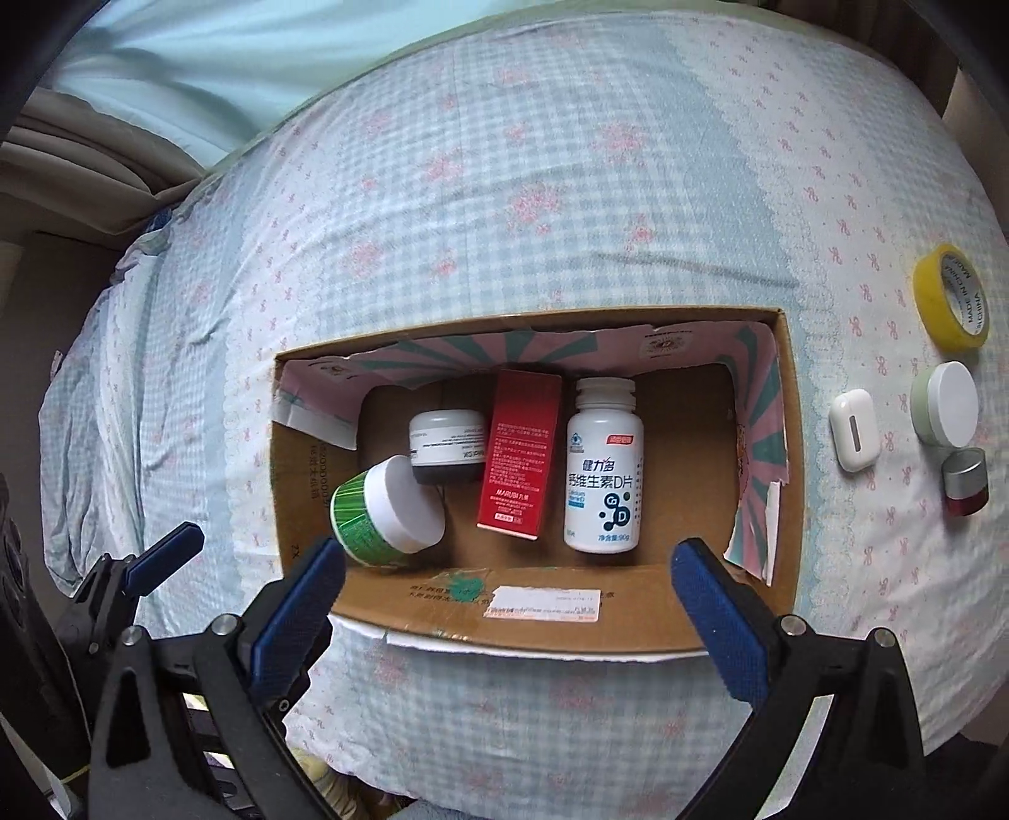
(1) What's the end-to-end length of the white bottle located at <604, 467>? No need to be exact. Use a full sentence.
Solution: The longest side of the white bottle located at <604, 467> is approximately 11 cm.
(2) The white bottle located at <604, 467> less wide than 3 cm? Reply YES or NO.
Solution: NO.
(3) How long is the red carton located at <521, 455>? No need to be exact. Use a full sentence.
Solution: End to end, the red carton located at <521, 455> spans about 10 cm.
(4) Depth reading at the cardboard box located at <631, 622>? No need to be exact. Use a full sentence.
Solution: From the lens, the cardboard box located at <631, 622> is about 18 cm away.
(5) gripper aperture needed for the red carton located at <521, 455>? No need to be exact. Use a full sentence.
Solution: The red carton located at <521, 455> is roughly 4 cm across.
(6) From the camera, how far is the red carton located at <521, 455>? No need to be exact. Use a full sentence.
Solution: The camera depth at the red carton located at <521, 455> is 24 cm.
(7) How far off is the green jar located at <385, 515> from the white jar located at <446, 445>? No need to be exact. Use a full sentence.
Solution: From the white jar located at <446, 445> to the green jar located at <385, 515> it is 6 cm.
